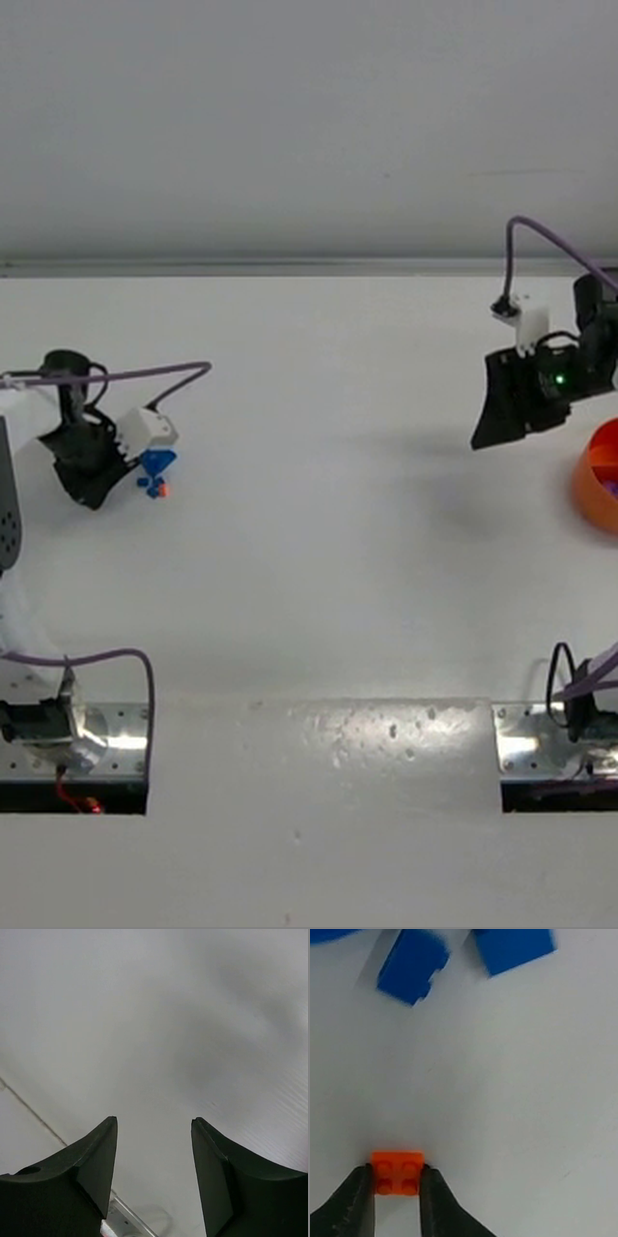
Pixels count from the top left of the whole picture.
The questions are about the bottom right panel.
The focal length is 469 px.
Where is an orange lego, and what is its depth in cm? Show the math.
Pixel: (398, 1170)
Edge pixels: (373, 1173), (420, 1173)
Size in the image = 420 - 373 = 47 px
Actual size ~ 1.4 cm
Depth = focal length * actual size / size in the image = 469 * 1.4 / 47 = 14.0 cm
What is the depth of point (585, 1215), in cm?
16.2
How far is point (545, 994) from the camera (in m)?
0.11
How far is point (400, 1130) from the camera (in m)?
0.14
